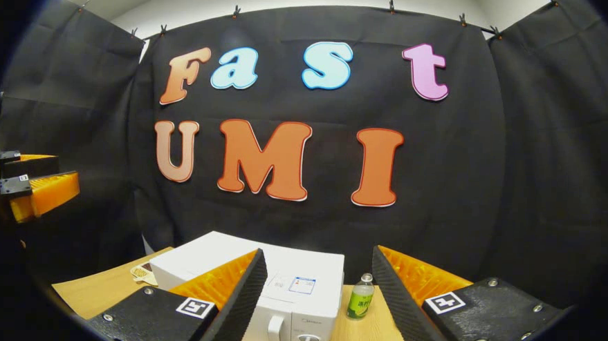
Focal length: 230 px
Estimate the distance between the camera and the spot at <443, 108>.

695 millimeters

closer one? the spot at <235, 123> / the spot at <384, 313>

the spot at <384, 313>

Find how much deeper the spot at <151, 118> is than the spot at <422, 141> in this image.

142 millimeters

Need depth of the spot at <275, 67> from the camera.

777 millimeters

Measure the straight-line distance from the spot at <275, 67> to the spot at <165, 43>.

735 millimeters

depth of the spot at <165, 43>

829 millimeters

Measure the spot at <151, 118> to the spot at <443, 108>, straight line.

1294 millimeters

